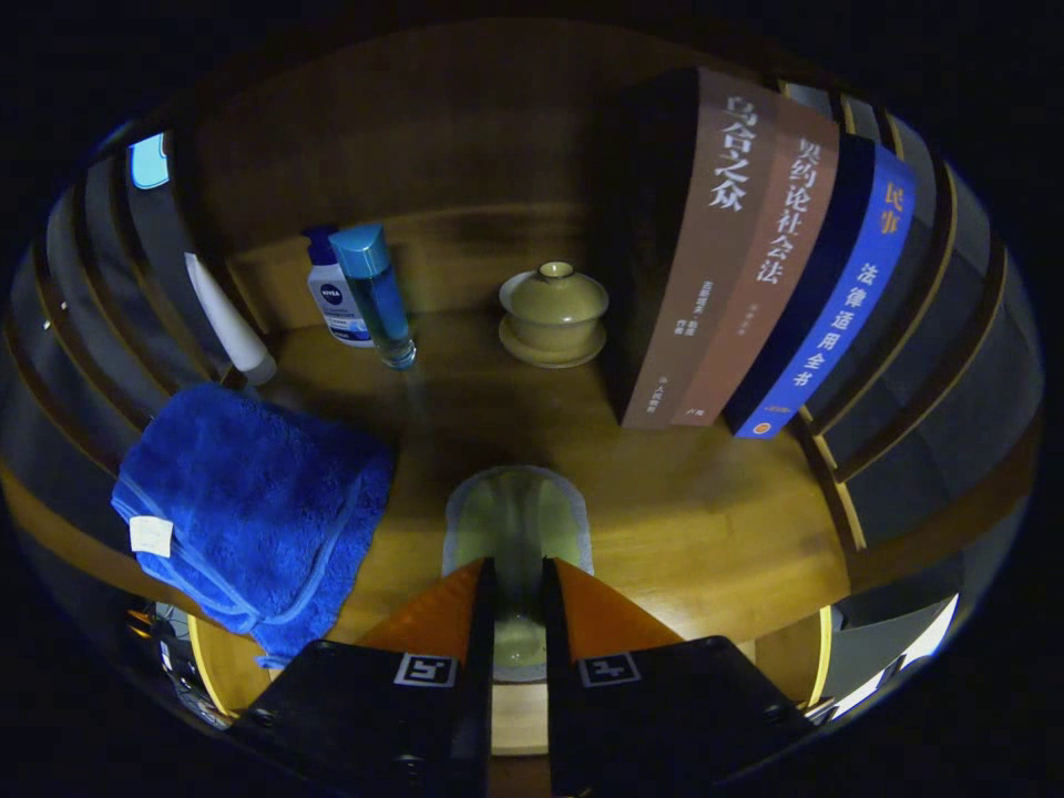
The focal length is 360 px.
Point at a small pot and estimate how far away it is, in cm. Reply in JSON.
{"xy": [551, 297], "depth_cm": 24.4}
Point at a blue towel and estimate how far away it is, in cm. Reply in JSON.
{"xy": [265, 480], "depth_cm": 15.9}
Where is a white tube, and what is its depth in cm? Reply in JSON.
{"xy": [241, 341], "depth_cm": 24.6}
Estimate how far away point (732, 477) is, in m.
0.222
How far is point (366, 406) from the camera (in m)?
0.269
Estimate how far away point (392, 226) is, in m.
0.249
